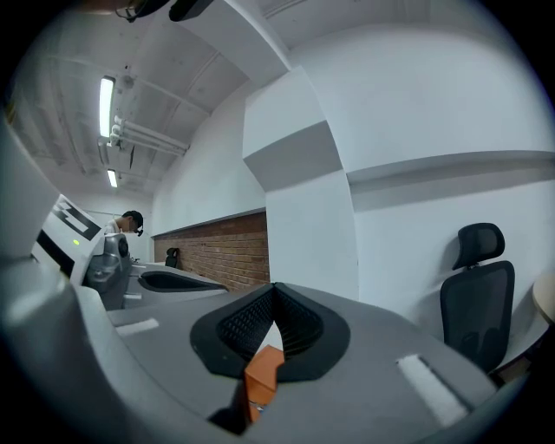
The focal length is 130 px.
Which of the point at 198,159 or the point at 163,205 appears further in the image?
the point at 163,205

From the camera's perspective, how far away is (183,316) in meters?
0.050

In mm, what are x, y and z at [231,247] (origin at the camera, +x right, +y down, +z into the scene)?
(-422, 258, 1133)

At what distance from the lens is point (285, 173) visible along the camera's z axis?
590 mm

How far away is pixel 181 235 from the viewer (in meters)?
1.880

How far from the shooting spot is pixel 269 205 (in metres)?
0.684

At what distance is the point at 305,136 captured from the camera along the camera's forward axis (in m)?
0.446

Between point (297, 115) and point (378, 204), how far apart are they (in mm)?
550

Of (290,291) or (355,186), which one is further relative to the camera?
(355,186)

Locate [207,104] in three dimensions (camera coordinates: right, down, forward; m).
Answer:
(-1.018, -1.669, 1.402)

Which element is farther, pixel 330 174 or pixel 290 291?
pixel 330 174

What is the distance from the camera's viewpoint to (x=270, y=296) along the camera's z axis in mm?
96

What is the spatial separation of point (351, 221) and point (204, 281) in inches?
19.51

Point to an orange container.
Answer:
(264, 368)

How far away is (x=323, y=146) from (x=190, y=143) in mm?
2432

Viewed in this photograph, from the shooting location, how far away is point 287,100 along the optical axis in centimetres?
48.7

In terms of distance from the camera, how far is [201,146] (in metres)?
1.488

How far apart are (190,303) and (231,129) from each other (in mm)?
1457
